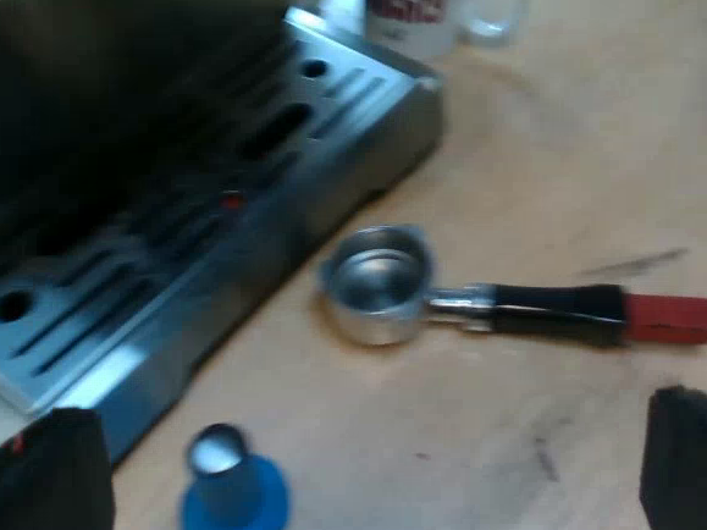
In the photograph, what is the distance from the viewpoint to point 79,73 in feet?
1.30

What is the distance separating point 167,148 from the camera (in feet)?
1.38

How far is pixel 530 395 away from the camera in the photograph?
382 mm

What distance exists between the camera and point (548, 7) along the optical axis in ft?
1.97

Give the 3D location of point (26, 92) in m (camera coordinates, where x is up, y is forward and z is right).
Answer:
(0.086, 0.374, -0.162)

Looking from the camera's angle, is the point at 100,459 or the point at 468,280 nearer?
the point at 100,459

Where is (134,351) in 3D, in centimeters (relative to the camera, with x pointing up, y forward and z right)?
(-4.0, 34.0, -10.0)

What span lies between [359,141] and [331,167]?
0.086 ft

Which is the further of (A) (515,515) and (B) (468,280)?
(B) (468,280)

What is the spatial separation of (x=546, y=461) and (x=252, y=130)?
24.2 cm

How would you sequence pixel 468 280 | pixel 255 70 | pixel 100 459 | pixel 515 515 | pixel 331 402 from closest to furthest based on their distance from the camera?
1. pixel 100 459
2. pixel 515 515
3. pixel 331 402
4. pixel 468 280
5. pixel 255 70

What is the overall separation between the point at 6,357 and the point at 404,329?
0.19 meters

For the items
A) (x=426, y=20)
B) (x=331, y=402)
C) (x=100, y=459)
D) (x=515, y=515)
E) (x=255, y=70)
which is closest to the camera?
(x=100, y=459)

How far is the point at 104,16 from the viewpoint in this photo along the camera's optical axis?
1.284 ft

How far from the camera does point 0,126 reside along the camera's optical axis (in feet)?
1.22

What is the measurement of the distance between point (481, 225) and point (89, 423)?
0.37 metres

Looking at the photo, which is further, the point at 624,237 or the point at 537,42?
the point at 537,42

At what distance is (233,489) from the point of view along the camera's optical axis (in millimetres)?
296

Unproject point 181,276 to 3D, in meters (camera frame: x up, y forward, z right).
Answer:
(-0.006, 0.364, -0.085)

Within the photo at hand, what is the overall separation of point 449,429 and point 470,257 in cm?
11.4

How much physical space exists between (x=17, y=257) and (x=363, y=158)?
0.623 feet

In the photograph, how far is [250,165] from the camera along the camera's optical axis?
1.352 ft

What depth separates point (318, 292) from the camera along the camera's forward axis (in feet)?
1.40
